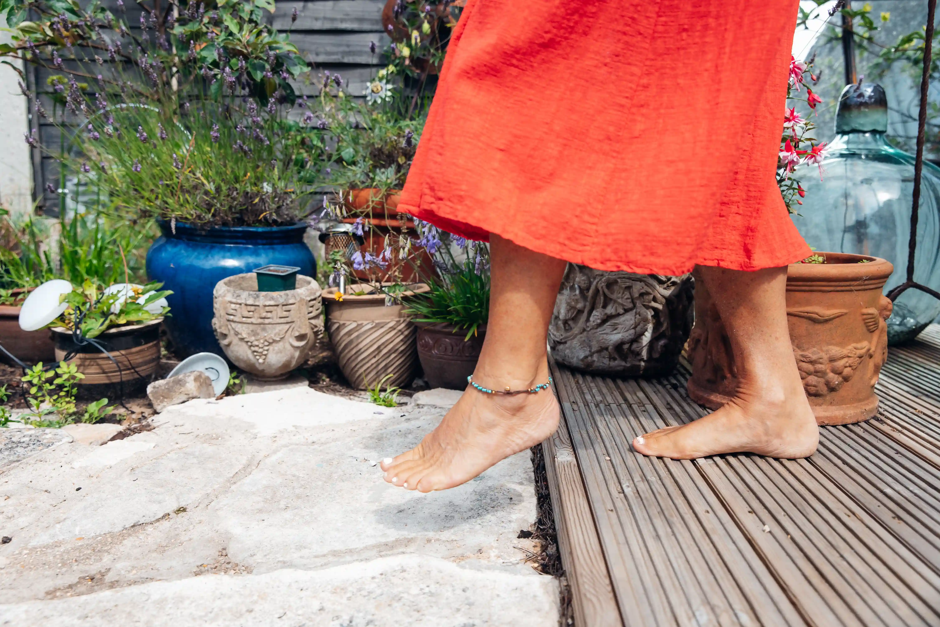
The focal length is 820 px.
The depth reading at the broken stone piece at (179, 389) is 5.5 feet.
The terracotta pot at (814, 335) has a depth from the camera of 4.2 feet.
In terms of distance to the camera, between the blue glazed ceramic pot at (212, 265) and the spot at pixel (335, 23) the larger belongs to the spot at pixel (335, 23).
